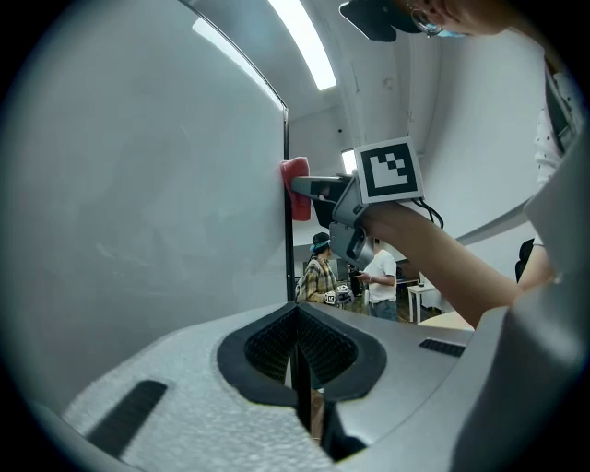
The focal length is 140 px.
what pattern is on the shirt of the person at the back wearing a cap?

plaid / checked

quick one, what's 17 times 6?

17 times 6 is 102.

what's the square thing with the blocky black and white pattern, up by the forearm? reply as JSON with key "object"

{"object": "fiducial marker"}

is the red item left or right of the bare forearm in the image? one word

Left

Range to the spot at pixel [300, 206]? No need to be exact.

about 10 inches

